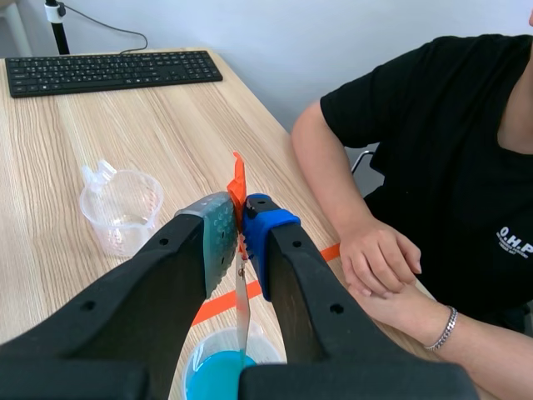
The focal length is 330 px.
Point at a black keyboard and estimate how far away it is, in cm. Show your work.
Location: (109, 70)
Edges: (9, 78), (214, 64)
Span in the image = sqrt((214 - 9)^2 + (78 - 64)^2) = 205 px
Physical span: about 40.8 cm
Depth = focal length * physical span / span in the image = 330 * 40.8 / 205 = 65.7 cm
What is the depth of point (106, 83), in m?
0.652
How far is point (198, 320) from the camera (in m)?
0.399
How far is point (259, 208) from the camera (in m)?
0.112
